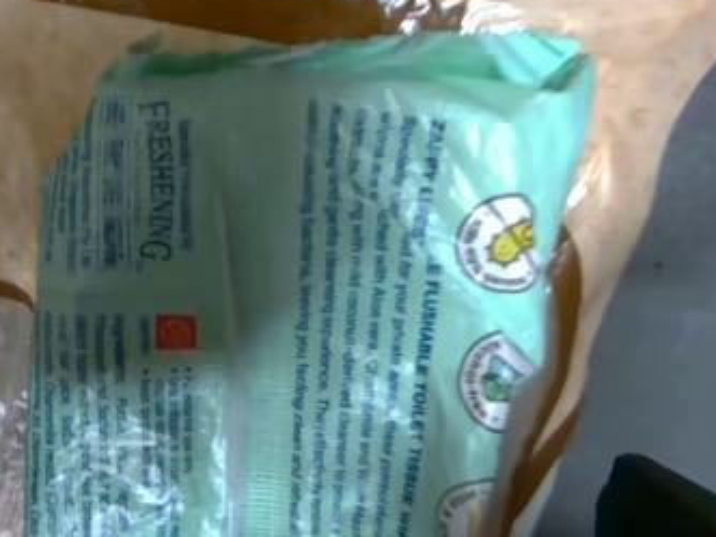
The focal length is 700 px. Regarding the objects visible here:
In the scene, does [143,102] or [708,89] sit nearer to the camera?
[143,102]

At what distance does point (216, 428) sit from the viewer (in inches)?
3.72

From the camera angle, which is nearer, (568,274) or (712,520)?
(712,520)

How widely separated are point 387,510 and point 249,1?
0.075 m

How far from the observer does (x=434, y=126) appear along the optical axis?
86 mm

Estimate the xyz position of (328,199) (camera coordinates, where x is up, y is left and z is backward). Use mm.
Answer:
(9, 4, -86)

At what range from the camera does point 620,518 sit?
9.8cm

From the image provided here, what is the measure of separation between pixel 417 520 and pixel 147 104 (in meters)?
0.065

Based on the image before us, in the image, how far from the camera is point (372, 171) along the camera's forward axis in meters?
0.086

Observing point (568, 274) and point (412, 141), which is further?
point (568, 274)

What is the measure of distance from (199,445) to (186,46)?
5.7 cm

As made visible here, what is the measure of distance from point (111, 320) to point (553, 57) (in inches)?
2.68

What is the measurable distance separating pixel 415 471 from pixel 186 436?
3.1 centimetres

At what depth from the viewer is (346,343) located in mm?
92

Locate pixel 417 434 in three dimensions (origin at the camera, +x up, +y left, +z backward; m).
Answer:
(-0.021, -0.007, -0.094)

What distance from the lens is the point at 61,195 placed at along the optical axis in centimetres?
9.0

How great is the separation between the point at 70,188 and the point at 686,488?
84mm

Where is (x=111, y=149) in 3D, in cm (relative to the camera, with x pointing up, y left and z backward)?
(1.5, 3.2, -8.7)

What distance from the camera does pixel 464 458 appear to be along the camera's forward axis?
92mm

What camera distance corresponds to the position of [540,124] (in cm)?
8.9

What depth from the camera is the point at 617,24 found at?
0.109 meters
